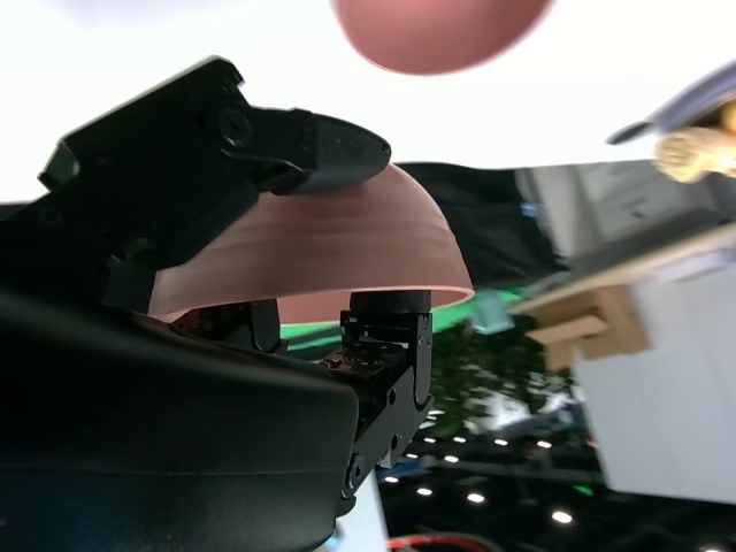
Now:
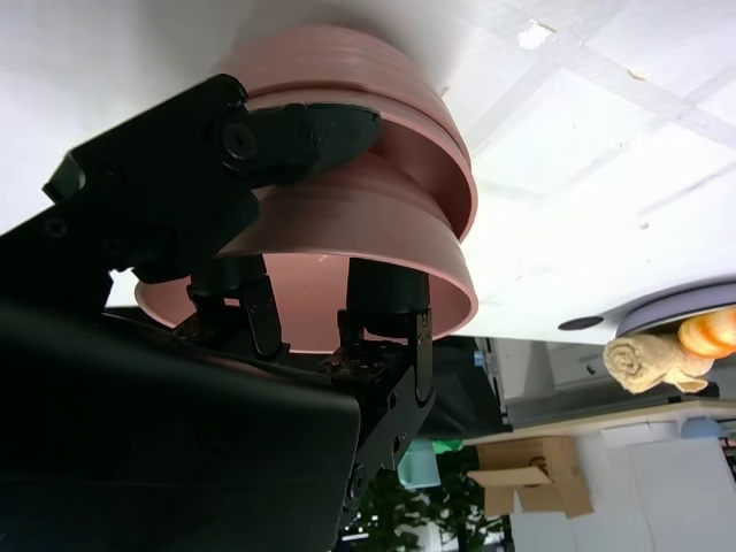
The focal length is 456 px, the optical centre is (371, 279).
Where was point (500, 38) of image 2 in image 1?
out of view
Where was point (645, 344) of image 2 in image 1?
[693, 133]
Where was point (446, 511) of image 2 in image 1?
[509, 382]
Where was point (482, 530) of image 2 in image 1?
[547, 393]
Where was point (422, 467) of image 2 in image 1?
[493, 312]
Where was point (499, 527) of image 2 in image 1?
[564, 389]
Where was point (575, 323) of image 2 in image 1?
[621, 135]
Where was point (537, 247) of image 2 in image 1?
[583, 46]
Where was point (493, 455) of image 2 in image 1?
[549, 314]
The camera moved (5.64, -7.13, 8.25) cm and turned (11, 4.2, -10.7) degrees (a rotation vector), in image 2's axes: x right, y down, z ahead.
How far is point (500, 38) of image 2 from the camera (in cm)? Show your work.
Same point in image 1: out of view, so can't triangulate
Depth ≈ 19.6 cm
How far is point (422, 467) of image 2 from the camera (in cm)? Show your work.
Same point in image 1: (493, 312)
Lens distortion: small
Without the rotation = (493, 312) rotated by (-11, -4.2, 10.7) degrees = (445, 420)
Parallax in y = 420 − 467 = -47 px
Pixels from centre = 420 − 279 = 141 px
Depth = (focal length × move down − pixels from centre × move ahead) ÷ parallax = (456 × (-7.13) − 141 × 8.25) ÷ (-47) = (-3251.28 − 1163.25) ÷ (-47) = -4414.53 ÷ (-47) = 93.9 cm
